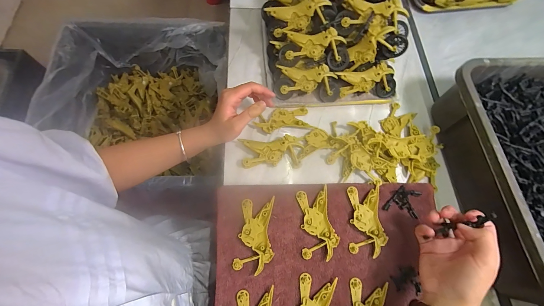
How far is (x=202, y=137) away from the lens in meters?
0.37

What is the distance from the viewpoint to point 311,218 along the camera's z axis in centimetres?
35.2

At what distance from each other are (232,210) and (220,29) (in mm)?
483

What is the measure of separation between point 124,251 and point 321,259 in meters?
0.25

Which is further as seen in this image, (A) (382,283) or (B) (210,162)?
(B) (210,162)

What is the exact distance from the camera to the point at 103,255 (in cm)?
21.2

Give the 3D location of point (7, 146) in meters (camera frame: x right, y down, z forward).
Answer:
(-0.222, -0.006, 0.198)

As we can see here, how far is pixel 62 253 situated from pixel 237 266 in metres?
0.20

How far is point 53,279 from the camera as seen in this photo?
172 millimetres

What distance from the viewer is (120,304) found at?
8.02 inches

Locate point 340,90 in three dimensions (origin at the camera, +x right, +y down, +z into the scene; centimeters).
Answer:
(12.6, -11.6, 43.4)

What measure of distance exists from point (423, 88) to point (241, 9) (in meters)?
0.41

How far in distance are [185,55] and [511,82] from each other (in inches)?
29.01

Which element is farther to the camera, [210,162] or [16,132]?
[210,162]

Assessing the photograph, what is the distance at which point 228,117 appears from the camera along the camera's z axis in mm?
353

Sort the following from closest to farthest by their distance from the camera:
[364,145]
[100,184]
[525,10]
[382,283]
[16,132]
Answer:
[16,132], [100,184], [382,283], [364,145], [525,10]

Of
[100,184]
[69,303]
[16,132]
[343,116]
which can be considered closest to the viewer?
[69,303]

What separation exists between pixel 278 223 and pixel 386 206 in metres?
0.17

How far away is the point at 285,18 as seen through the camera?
396 mm

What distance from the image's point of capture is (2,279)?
150 mm

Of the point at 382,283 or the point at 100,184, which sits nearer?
the point at 100,184

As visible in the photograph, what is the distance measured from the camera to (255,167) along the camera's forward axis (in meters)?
0.39

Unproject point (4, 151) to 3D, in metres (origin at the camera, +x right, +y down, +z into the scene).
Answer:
(-0.220, -0.001, 0.195)
